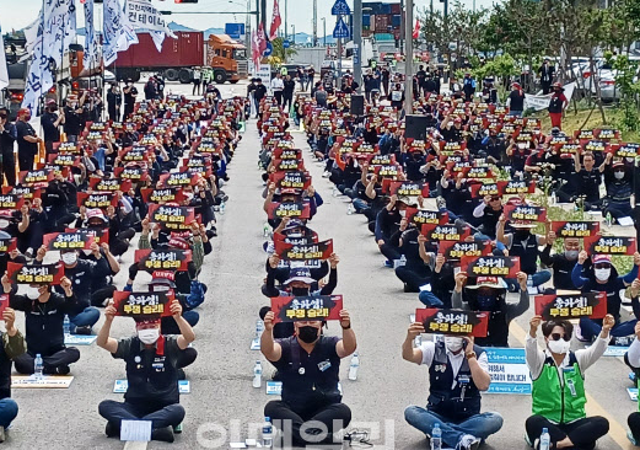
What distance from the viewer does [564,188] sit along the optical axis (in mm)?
28409

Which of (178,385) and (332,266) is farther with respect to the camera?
(332,266)

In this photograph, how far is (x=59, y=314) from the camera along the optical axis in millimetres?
14521

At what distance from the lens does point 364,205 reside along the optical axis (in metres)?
27.2

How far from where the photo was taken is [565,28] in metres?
49.7

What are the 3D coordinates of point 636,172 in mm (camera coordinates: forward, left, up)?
(25324, -5566, 918)

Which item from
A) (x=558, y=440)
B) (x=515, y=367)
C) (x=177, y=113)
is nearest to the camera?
(x=558, y=440)

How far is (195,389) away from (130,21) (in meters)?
32.6

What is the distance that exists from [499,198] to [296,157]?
19.2ft

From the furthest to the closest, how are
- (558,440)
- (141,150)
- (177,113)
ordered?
(177,113)
(141,150)
(558,440)

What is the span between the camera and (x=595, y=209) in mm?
27157

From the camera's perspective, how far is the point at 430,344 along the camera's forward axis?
1183 cm

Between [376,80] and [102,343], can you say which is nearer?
[102,343]

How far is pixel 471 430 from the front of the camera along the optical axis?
1155 cm

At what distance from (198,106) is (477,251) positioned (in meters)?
32.2

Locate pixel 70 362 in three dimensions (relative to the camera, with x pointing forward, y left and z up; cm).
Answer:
(1425, 248, -136)

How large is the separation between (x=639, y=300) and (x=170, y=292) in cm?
485

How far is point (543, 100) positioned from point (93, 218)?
35767 mm

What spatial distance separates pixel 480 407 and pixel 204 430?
8.15 feet

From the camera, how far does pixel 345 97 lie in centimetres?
5417

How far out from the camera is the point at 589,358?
38.6 ft

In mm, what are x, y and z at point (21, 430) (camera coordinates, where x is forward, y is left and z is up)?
(12146, 2526, -1741)

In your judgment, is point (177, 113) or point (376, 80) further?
point (376, 80)
